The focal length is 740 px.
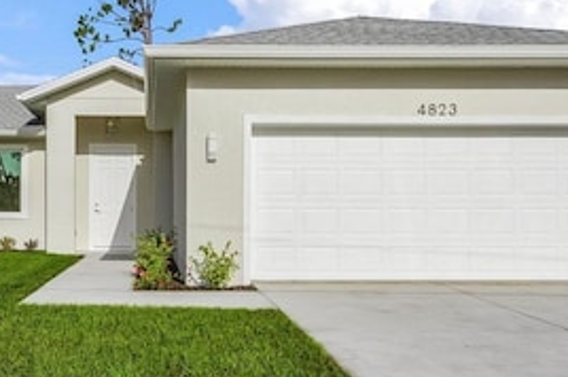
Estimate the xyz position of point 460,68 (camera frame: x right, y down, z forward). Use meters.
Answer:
(2.38, -1.60, 10.21)

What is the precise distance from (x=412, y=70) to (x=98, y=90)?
870cm

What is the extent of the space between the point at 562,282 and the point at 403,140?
115 inches

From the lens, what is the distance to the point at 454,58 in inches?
385

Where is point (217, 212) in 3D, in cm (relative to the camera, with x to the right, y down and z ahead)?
(-89, 33, 987)

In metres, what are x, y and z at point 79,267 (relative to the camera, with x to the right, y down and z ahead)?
(-3.54, 1.38, 12.78)

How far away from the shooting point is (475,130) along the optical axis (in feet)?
33.8

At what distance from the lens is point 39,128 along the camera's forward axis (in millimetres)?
17416

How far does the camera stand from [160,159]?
1633cm

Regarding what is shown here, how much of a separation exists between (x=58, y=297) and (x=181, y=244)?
2366 millimetres

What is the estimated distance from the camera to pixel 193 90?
9991 mm

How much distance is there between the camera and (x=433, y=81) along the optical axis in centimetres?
1019

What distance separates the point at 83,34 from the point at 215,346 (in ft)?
85.6

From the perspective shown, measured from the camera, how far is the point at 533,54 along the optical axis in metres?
9.71

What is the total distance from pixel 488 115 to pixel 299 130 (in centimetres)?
256

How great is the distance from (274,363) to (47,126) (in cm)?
1285

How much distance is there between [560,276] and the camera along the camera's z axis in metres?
10.3

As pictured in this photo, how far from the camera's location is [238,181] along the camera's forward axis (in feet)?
32.6
